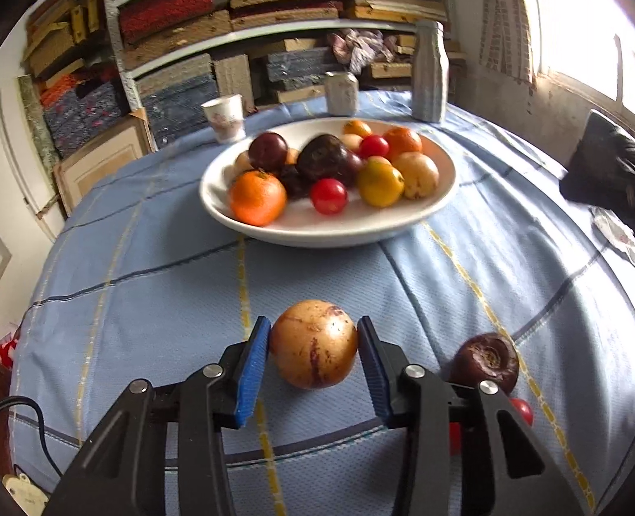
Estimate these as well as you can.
1. Which is further into the scene, the white bowl at (436, 203) or the spot at pixel (346, 341)?
The white bowl at (436, 203).
2. Which is further into the scene, the round tan fruit at (313, 344) or the blue tablecloth at (151, 278)?
The blue tablecloth.
3. Which is further into the scene, the dark fruit at (486, 362) or the spot at pixel (266, 375)?
The spot at pixel (266, 375).
4. Which is further into the scene, the spot at pixel (431, 397) or the spot at pixel (507, 128)?
The spot at pixel (507, 128).
5. Which is further into the scene, the spot at pixel (239, 395) or the spot at pixel (133, 117)?
The spot at pixel (133, 117).
6. In this picture, how far from the camera is the spot at pixel (190, 108)?
100.2 centimeters.
7. How far is the blue tablecloth at (151, 278) located from the round tan fruit at (313, 344)?
17.6 centimeters.
